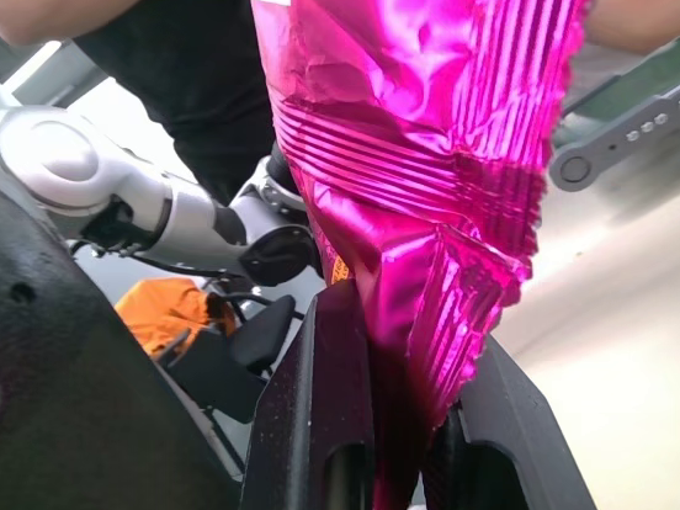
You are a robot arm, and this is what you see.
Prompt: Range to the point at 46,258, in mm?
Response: 224 millimeters

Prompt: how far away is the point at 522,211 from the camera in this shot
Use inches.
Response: 2.2 inches

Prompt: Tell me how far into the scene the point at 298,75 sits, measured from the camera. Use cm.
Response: 7.6 centimeters

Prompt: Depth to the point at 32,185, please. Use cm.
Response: 25.5 centimeters

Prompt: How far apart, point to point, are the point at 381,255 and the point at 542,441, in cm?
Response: 3.1 centimeters

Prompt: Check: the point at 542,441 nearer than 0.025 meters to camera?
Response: no

